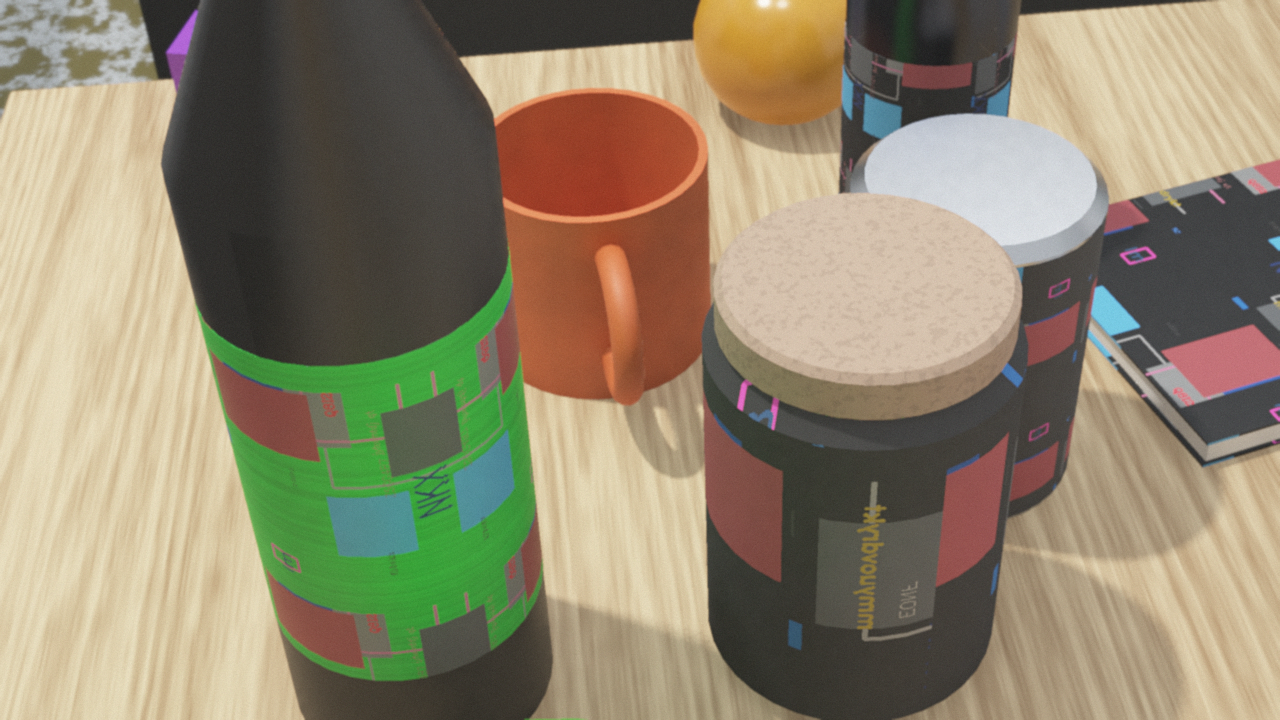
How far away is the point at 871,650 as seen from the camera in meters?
0.484

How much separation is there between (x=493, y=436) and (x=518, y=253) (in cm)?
15.3

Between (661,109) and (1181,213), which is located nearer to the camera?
(661,109)

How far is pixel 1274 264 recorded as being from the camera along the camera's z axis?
2.113 ft

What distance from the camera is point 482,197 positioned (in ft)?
1.331

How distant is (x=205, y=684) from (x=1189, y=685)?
285 mm

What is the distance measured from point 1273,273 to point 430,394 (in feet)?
1.159

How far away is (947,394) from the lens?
433mm

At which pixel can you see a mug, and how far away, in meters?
(607, 254), 0.571 meters

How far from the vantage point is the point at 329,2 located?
0.370 m

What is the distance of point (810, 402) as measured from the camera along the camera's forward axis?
43.5 centimetres

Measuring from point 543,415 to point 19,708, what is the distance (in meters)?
0.191

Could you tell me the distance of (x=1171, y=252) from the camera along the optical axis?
0.652 metres

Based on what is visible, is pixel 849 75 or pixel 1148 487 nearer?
pixel 1148 487

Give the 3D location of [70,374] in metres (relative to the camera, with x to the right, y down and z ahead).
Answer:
(-0.202, 0.005, 0.641)

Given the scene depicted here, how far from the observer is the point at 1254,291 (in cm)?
63.3

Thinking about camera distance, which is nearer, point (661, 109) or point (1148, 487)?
point (1148, 487)

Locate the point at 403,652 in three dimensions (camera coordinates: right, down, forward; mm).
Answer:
(-62, 76, 471)
